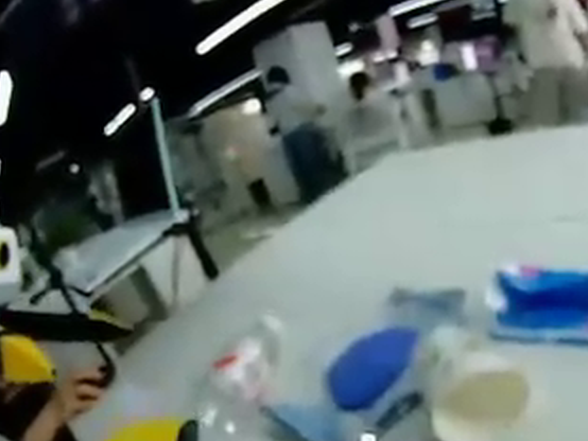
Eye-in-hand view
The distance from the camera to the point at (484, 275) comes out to 0.4 m.
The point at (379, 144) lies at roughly 3.1 m from the camera.
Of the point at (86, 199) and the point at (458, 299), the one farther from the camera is the point at (86, 199).
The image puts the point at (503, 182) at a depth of 0.7 m.
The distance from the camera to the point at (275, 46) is 4.7 m.
